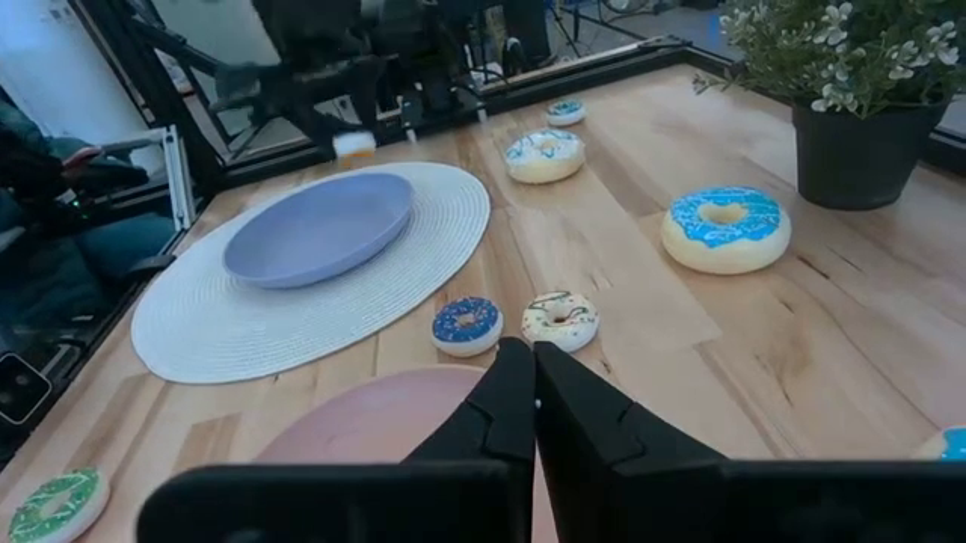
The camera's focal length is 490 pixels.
**Question:** sideways offset the plant pot at (861, 153) vs gripper
Answer in inches.
**Answer:** With respect to the gripper tips, the lateral displacement of the plant pot at (861, 153) is 9.4 inches right.

**Question:** Give the along-axis distance from the fingertip plane to the green donut at (46, 521). Answer in inches.
**Answer:** Looking down the gripper's axis, the fingertips are behind the green donut at (46, 521) by 4.3 inches.

**Question:** Is the arm lined up on the blue-iced donut at (468, 323), give or take 1.7 inches? (yes/no)
**Answer:** no

**Question:** you need to point at the green donut at (46, 521) - up or down in your camera picture?
**Answer:** To point right at the green donut at (46, 521), the image-frame shift for the gripper is down.

**Question:** How far does the green donut at (46, 521) sit to either side of the jaws? Answer in inches.
**Answer:** Measured sideways from the fingers, the position of the green donut at (46, 521) is 10.1 inches left.

**Question:** What is the depth gap between the gripper fingertips and the plant pot at (861, 153), along the approach direction only? Answer in inches.
**Answer:** In the pointing direction, the distance still to close between the jaws and the plant pot at (861, 153) is 9.3 inches.

**Question:** How far must the end effector move forward until its tips are level with the blue-iced donut at (468, 323)? Answer in inches.
**Answer:** The forward distance from the fingertips along the approach axis to the blue-iced donut at (468, 323) is 7.8 inches.

